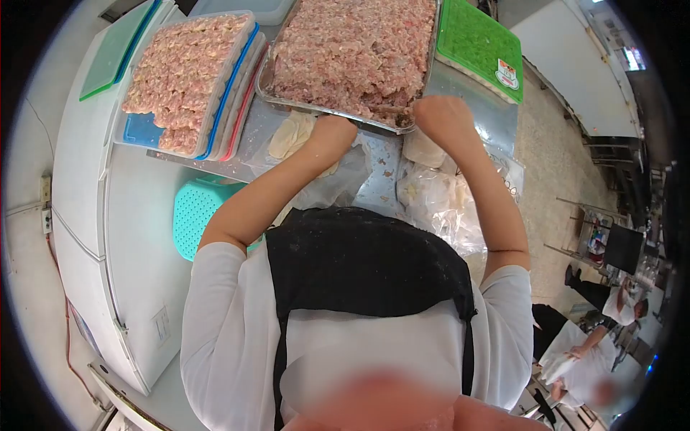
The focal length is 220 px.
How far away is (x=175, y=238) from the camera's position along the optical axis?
0.707m

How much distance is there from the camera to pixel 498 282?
235 mm

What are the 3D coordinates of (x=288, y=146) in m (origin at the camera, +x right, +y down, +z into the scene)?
(-0.104, -0.137, 0.400)

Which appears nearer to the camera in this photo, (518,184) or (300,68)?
(300,68)

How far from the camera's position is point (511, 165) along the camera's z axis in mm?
393

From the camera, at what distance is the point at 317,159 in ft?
1.089

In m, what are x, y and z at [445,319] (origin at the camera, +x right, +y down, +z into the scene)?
(0.104, 0.103, 0.192)

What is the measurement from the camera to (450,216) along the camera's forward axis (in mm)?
423

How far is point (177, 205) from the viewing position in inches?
27.07

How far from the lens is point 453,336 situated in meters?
0.179

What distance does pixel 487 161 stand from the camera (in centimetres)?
25.7

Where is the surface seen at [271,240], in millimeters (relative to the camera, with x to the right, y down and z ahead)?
(-79, 24, 236)

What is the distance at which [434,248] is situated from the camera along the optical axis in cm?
24.1

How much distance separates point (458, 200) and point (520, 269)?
0.225 meters

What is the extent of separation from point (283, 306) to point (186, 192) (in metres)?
0.750

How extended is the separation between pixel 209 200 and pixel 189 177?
6.03 inches

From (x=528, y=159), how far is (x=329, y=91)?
5.895ft

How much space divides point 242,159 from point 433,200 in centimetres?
42.3

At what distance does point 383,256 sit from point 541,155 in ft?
6.649
